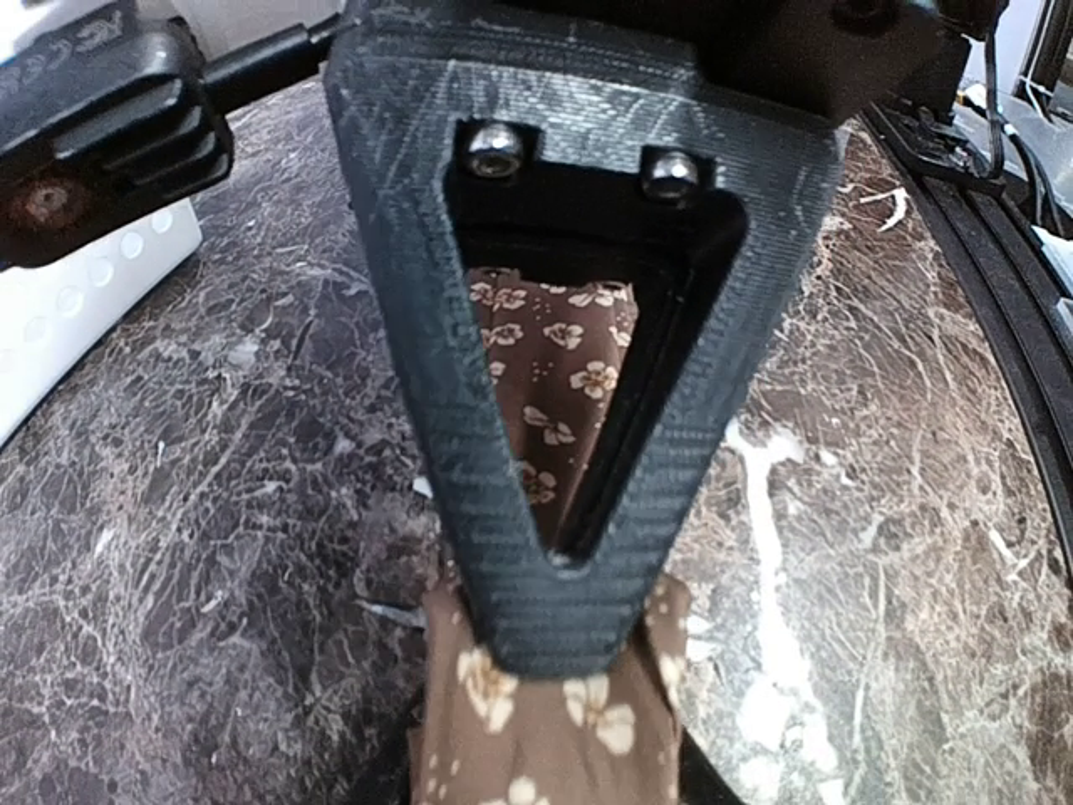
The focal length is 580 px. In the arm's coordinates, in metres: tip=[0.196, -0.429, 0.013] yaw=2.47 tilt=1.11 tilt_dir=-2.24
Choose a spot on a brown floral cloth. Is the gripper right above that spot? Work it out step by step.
Brown floral cloth: at (505, 738)
Spot straight below the gripper: (535, 710)
Offset right in the picture ≈ -0.004 m
Offset up in the picture ≈ -0.010 m
Picture right, in the arm's axes = (cos(yaw), sin(yaw)) = (cos(2.47), sin(2.47)) = (-0.783, 0.622)
Picture up, in the arm's axes = (-sin(yaw), cos(yaw)) = (-0.622, -0.783)
Move = offset right × picture right + offset up × picture up = -0.004 × (-0.783, 0.622) + (-0.010) × (-0.622, -0.783) = (0.009, 0.005) m
Goal = tip + move = (0.196, -0.429) + (0.009, 0.005) = (0.205, -0.424) m
Distance to move = √(0.009² + 0.005²) = 0.010 m
Lined up (within 0.02 m)? 0.010 < 0.02, so yes
